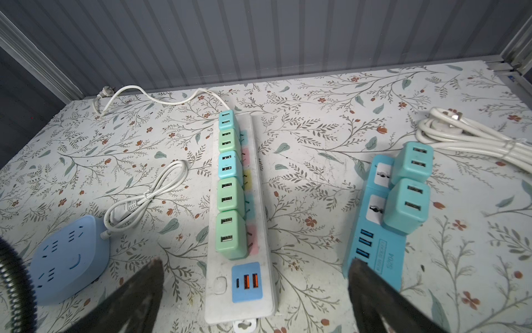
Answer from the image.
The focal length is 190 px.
[request] Which direction should a lid resting on the teal socket cube at x=412, y=165 be shifted in the image to cover the blue square socket block at x=246, y=282 instead, left or right?
[reply] Left.
[request] If you're looking at the white power strip at x=222, y=311 in the image and want to look at the teal socket cube at x=412, y=165 next, which way do you shift your gaze, left or right?
[reply] Right.
